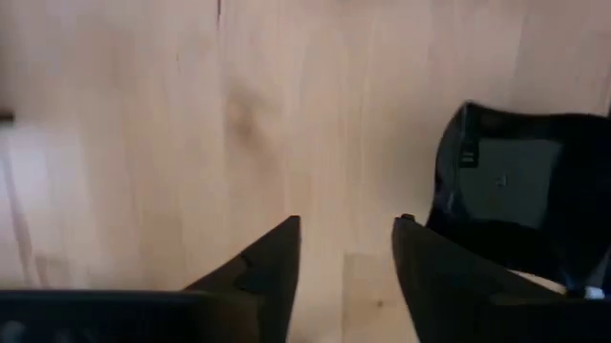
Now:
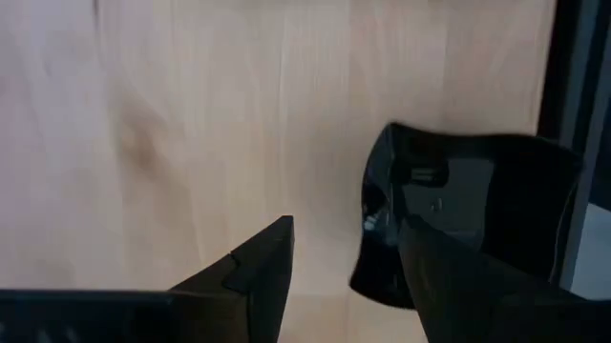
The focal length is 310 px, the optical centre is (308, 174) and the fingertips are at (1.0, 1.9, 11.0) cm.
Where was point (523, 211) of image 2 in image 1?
[586, 192]
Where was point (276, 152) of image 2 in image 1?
[358, 130]
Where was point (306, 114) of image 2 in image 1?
[388, 96]
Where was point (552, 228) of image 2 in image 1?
out of view
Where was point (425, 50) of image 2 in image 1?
[501, 40]
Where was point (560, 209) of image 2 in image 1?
out of view
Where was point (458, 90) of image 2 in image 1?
[530, 75]
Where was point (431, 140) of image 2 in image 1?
[500, 118]
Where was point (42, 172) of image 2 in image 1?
[164, 142]
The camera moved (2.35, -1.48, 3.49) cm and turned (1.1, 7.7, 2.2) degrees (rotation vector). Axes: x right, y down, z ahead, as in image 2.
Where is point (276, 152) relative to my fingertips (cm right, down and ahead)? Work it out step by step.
In image 1: (358, 130)
Lens distortion: small
Without the rotation = (358, 130) rotated by (-1.1, -7.7, -2.2) degrees = (314, 135)
Disparity in x = 314 - 276 = 38 px
Pixels from centre = 314 - 308 = 6 px
Depth = (focal length · move right - pixels from centre · move ahead) / disparity = (310 · 2.35 - 6 · 3.49) / 38 = (728.5 - 20.94) / 38 = 707.56 / 38 = 18.6 cm
Right of the camera = (x - centre x) · depth / focal length = (276 - 308) · 18.6 / 310 = -1.9 cm
Down from the camera = (y - centre y) · depth / focal length = (152 - 174) · 18.6 / 310 = -1.3 cm
Offset = (right, down, depth) - fingertips = (-1.9, -1.3, 18.6) - (1.0, 1.9, 11.0) = (-2.9, -3.2, 7.6) cm
Between the fingers? no
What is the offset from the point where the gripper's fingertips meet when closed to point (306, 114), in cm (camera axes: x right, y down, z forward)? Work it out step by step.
In image 1: (388, 96)
Lens distortion: small
Without the rotation = (388, 96) rotated by (-1.1, -7.7, -2.2) degrees = (342, 102)
Disparity in x = 342 - 306 = 36 px
Pixels from centre = 342 - 308 = 34 px
Depth = (focal length · move right - pixels from centre · move ahead) / disparity = (310 · 2.35 - 34 · 3.49) / 36 = (728.5 - 118.66) / 36 = 609.84 / 36 = 16.9 cm
Right of the camera = (x - centre x) · depth / focal length = (306 - 308) · 16.9 / 310 = -0.1 cm
Down from the camera = (y - centre y) · depth / focal length = (114 - 174) · 16.9 / 310 = -3.3 cm
Offset = (right, down, depth) - fingertips = (-0.1, -3.3, 16.9) - (1.0, 1.9, 11.0) = (-1.1, -5.2, 5.9) cm
Between the fingers? no
